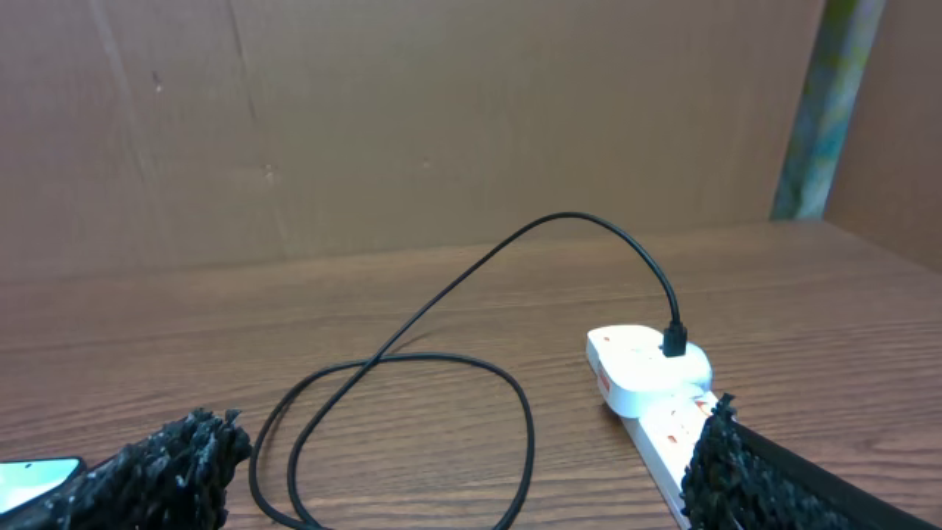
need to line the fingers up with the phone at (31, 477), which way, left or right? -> Easy: left.
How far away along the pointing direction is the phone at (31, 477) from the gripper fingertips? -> 15.1 centimeters forward.
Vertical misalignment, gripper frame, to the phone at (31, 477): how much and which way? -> Nudge it 18.7 centimeters down.
